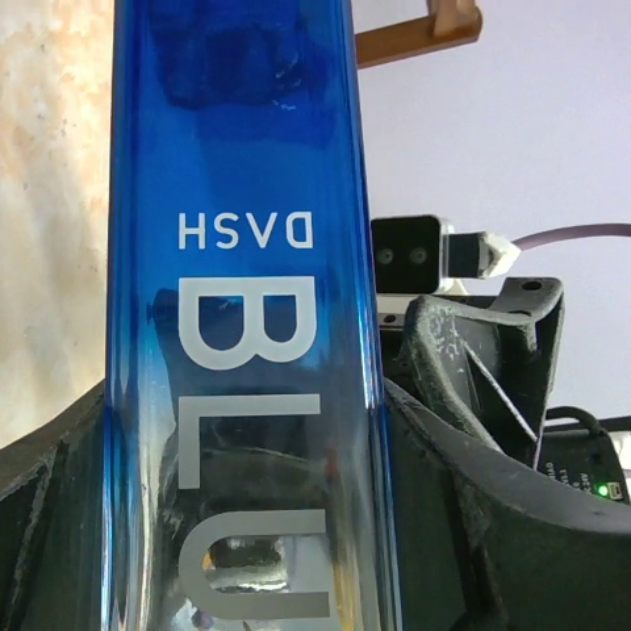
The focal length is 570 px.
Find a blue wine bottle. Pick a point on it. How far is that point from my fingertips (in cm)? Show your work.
Where the fingertips would meet: pixel (248, 389), depth ≈ 14.9 cm
Blue wine bottle: pixel (249, 526), depth ≈ 10.6 cm
Ahead = object depth - fingertip depth = 10.6 - 14.9 = -4.3 cm
Right of the fingertips ≈ 0.0 cm
Down from the fingertips ≈ 2.0 cm
Straight-line distance = √(ahead² + right² + down²) = √((-4.3)² + 0.0² + 2.0²) = 4.7 cm
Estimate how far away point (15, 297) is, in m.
0.25
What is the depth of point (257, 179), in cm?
12.4
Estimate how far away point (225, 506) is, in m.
0.11
